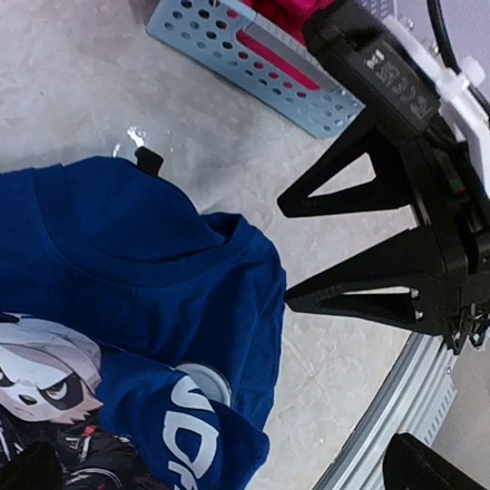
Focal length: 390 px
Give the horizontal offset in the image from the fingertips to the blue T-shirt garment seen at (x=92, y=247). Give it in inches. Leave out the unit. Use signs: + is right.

-2.8

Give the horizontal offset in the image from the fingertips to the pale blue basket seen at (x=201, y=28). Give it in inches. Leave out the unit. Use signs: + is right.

-0.4

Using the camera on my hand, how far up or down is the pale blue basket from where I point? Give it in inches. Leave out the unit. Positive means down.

-5.4

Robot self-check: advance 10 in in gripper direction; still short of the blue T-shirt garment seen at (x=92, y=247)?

no

